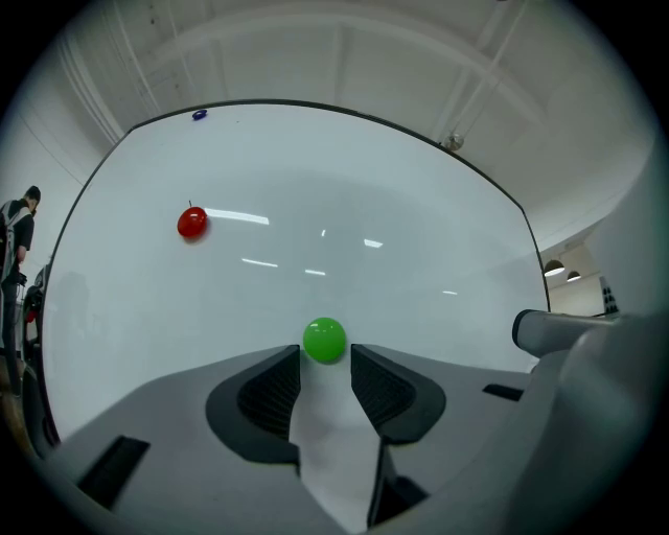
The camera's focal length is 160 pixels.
(1) Where along the depth axis is the spot at pixel (456, 177), counting from the camera? (in m) Answer in JSON.
Solution: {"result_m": 0.224}
(2) what's the gap in depth from the spot at pixel (454, 341) to the spot at pixel (450, 263)
(in m) Answer in JSON.
Solution: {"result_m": 0.027}
(3) Judging from the image, how far is the spot at pixel (456, 177) from the spot at pixel (225, 143)? (in m) Answer in JSON.
Solution: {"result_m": 0.373}
